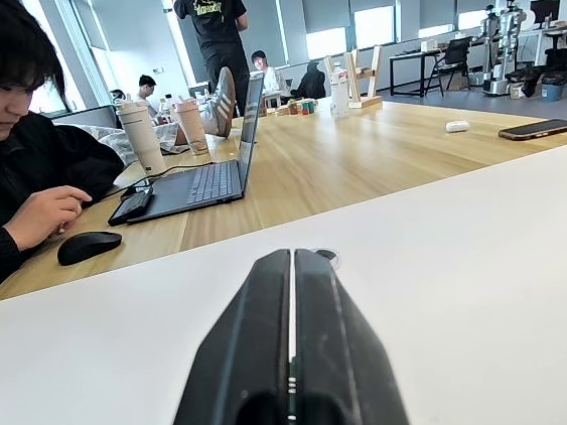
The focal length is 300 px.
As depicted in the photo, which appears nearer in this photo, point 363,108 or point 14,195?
point 14,195

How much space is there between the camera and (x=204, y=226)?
1.650 feet

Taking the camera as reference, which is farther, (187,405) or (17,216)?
(17,216)

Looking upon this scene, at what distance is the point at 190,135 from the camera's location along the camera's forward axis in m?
1.001

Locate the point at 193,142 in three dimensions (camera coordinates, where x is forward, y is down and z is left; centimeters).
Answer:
(100.4, -22.8, 29.3)

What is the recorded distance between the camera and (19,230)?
1.638 feet

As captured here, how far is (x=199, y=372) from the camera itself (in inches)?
2.20

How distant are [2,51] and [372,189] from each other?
639 mm

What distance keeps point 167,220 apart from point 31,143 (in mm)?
400

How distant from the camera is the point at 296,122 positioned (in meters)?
1.185

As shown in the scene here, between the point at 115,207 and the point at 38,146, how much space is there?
0.225 metres

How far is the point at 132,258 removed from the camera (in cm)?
45.1

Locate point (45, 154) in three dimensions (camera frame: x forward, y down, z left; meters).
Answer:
(0.708, -0.133, 0.548)

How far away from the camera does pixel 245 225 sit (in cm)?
47.9

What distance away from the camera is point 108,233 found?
51.1cm

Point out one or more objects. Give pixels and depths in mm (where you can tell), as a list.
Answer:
- wooden table (356, 155)
- black mouse (89, 247): 474 mm
- open laptop (203, 178): 717 mm

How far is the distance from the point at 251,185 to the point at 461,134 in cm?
46.7

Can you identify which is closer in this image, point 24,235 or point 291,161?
point 24,235
